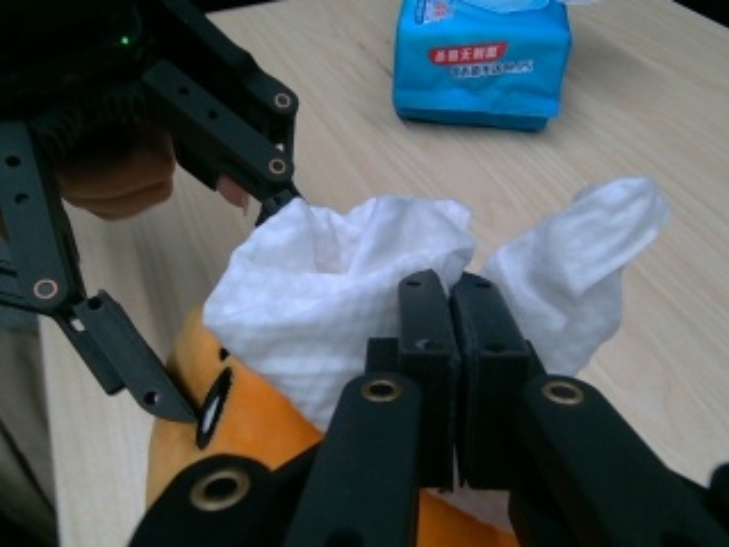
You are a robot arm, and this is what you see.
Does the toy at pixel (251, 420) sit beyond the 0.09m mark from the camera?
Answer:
yes
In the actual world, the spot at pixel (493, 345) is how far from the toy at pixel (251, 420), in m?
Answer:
0.066
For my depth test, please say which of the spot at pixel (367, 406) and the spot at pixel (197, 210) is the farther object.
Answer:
spot at pixel (197, 210)
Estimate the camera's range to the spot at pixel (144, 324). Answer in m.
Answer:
0.245
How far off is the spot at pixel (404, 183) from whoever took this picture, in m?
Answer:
0.310
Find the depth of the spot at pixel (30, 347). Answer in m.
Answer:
0.343
